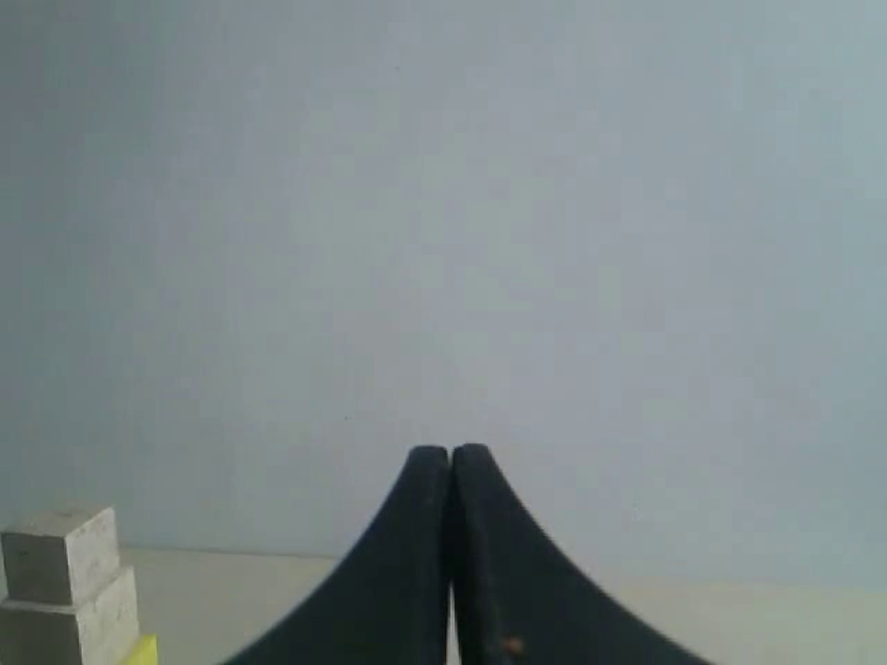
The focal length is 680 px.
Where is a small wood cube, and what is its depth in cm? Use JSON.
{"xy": [63, 554], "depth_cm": 35.3}
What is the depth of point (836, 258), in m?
0.643
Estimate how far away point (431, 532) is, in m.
0.087
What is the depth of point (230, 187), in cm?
70.5
